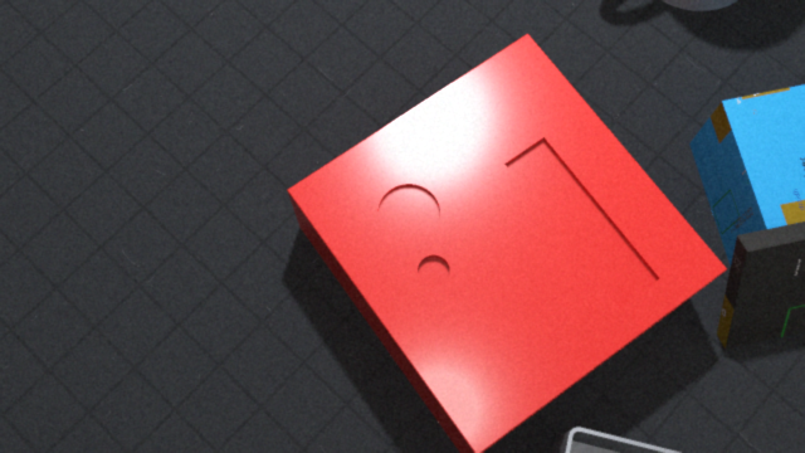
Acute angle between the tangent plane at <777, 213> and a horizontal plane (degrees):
0 degrees
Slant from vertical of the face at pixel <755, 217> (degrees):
1 degree
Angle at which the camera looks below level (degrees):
72 degrees
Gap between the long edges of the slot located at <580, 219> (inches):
1 inch
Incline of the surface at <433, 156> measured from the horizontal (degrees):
0 degrees
